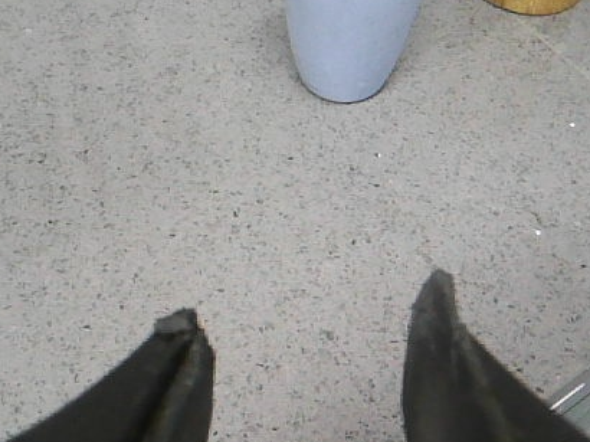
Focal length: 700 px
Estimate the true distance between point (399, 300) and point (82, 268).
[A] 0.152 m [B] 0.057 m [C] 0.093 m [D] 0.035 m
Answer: A
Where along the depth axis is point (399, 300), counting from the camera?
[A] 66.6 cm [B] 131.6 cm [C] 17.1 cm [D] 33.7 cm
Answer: D
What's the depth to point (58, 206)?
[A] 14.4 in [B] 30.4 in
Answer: A
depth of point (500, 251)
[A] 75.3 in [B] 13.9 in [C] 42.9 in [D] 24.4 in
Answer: B
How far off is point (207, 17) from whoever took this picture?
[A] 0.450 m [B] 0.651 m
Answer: A
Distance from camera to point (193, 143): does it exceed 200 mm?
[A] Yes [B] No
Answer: A
